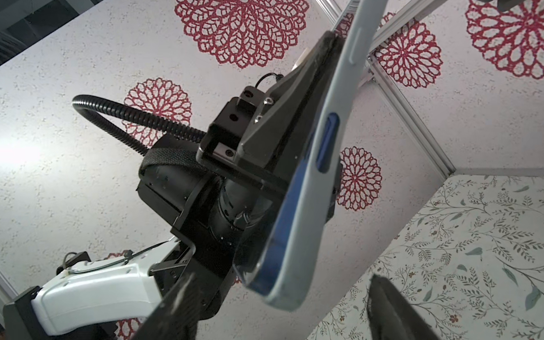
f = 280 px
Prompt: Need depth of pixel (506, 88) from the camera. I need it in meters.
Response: 0.522 meters

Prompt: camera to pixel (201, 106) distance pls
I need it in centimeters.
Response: 73.4 centimeters

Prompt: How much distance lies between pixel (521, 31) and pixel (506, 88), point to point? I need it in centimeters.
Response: 12.1 centimeters

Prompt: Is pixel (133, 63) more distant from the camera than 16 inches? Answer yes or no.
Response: yes

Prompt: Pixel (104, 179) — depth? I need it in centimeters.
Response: 70.3 centimeters

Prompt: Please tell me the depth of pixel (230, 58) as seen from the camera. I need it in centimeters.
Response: 74.3 centimeters

